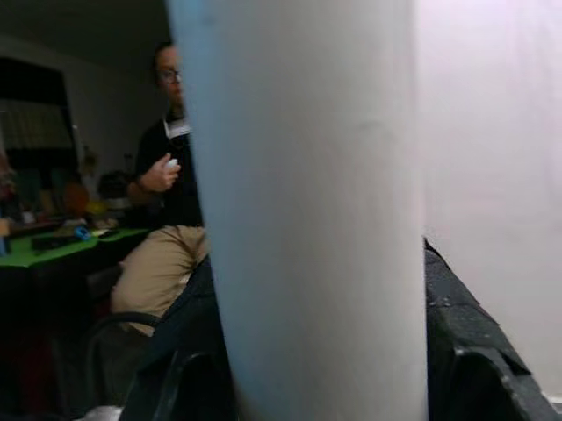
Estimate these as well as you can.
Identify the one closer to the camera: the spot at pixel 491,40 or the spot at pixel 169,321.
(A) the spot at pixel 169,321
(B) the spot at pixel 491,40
(A) the spot at pixel 169,321
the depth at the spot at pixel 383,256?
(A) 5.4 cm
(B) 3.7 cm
(A) 5.4 cm
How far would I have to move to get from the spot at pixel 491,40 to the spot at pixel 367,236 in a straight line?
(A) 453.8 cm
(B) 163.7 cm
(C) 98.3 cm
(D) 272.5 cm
(C) 98.3 cm
